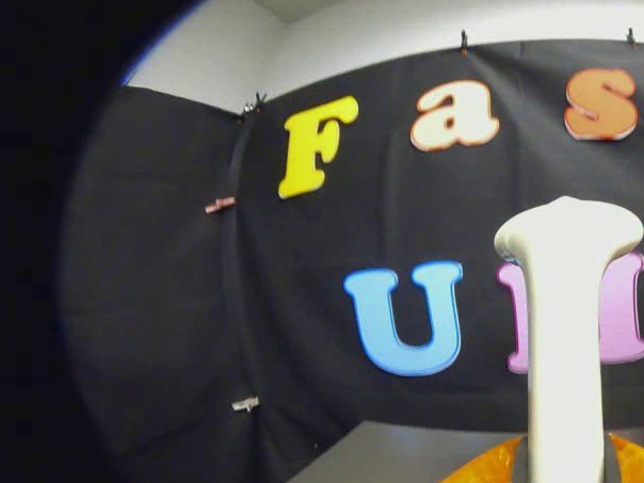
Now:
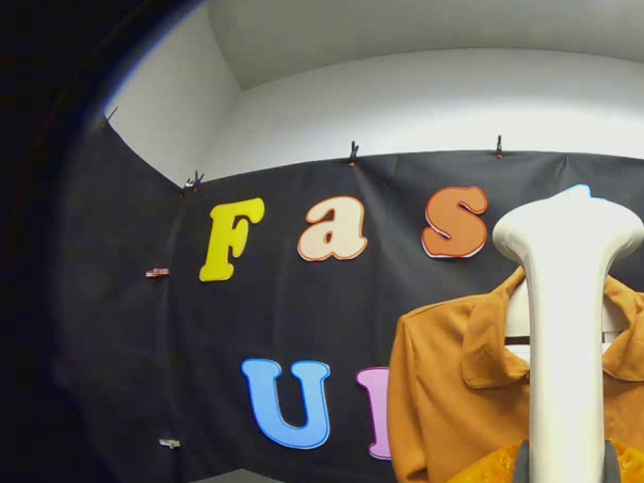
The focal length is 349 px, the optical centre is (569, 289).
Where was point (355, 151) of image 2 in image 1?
[466, 40]
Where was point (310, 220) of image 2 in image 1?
[422, 108]
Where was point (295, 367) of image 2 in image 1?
[418, 272]
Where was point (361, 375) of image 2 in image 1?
[503, 272]
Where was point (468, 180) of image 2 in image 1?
[609, 64]
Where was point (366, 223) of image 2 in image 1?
[495, 105]
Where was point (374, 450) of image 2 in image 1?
[518, 358]
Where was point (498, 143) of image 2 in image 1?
[629, 34]
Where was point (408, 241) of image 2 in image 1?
[549, 123]
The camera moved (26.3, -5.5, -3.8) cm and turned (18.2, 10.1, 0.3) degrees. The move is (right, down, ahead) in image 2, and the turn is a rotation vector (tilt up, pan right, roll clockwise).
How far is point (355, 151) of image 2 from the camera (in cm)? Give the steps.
In image 1: (466, 40)
Lens distortion: too large to triangulate
Estimated depth ≈ 93.1 cm
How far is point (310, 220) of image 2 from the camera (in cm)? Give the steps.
In image 1: (422, 108)
Lens distortion: too large to triangulate
Estimated depth ≈ 83.0 cm
